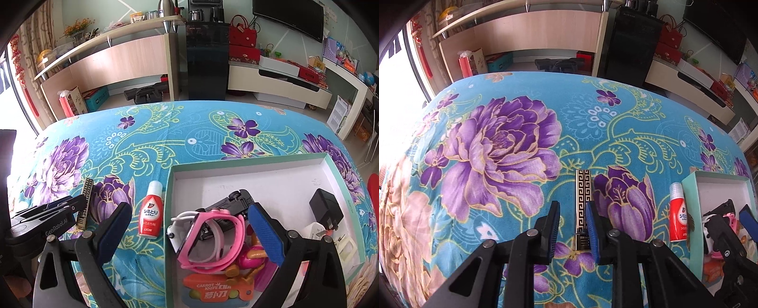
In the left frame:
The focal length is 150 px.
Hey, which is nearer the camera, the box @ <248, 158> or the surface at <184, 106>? The nearer one is the box @ <248, 158>.
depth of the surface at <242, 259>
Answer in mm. It's about 103 millimeters away.
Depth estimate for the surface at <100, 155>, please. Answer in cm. I'd say 24.2 centimeters.
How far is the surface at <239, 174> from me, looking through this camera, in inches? The depth is 8.0 inches.
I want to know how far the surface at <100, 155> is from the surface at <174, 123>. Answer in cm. I get 15.9 centimeters.
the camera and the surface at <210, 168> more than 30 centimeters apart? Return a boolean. False
